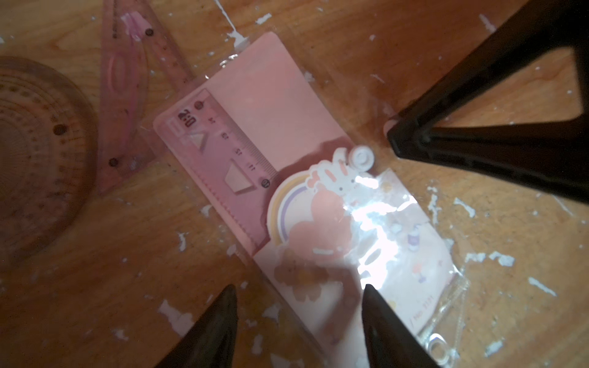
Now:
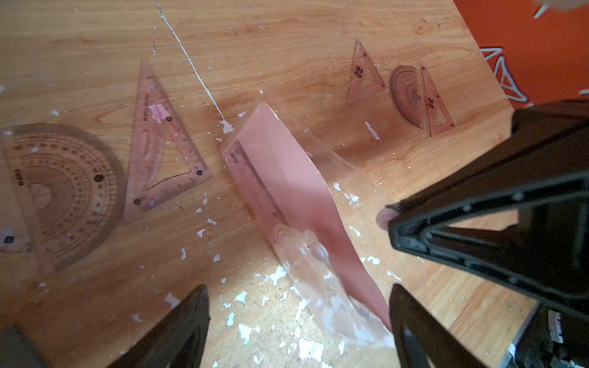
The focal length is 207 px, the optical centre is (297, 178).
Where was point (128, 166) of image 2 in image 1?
[98, 111]
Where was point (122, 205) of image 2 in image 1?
[94, 168]
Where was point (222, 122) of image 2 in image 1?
[232, 35]
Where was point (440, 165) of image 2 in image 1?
out of view
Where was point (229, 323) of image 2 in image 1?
[256, 351]
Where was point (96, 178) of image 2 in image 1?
[56, 131]
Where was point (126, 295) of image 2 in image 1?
[105, 301]
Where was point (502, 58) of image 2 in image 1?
out of view
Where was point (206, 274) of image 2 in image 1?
[218, 275]
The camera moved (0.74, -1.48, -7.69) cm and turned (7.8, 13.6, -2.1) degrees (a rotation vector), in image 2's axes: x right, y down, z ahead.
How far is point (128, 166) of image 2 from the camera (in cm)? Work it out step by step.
Same point in image 1: (98, 111)
Lens distortion: small
With the camera's turn undone = (98, 111) rotated by (-7.8, -13.6, 2.1) degrees = (-10, 115)
Shift in x = -10 − 128 = -138 px
Pixels from centre = -10 − 297 = -307 px
Depth = (focal length × move right − pixels from centre × move ahead) / shift = (207 × 0.74 − (-307) × (-7.69)) / (-138) = (153.18 − 2360.83) / (-138) = -2207.65 / (-138) = 16.0 cm
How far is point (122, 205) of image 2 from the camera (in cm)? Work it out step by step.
Same point in image 1: (94, 168)
Lens distortion: small
With the camera's turn undone = (94, 168) rotated by (-7.8, -13.6, 2.1) degrees = (-35, 187)
Shift in x = -35 − 122 = -157 px
Pixels from centre = -35 − 297 = -332 px
Depth = (focal length × move right − pixels from centre × move ahead) / shift = (207 × 0.74 − (-332) × (-7.69)) / (-157) = (153.18 − 2553.08) / (-157) = -2399.9 / (-157) = 15.3 cm
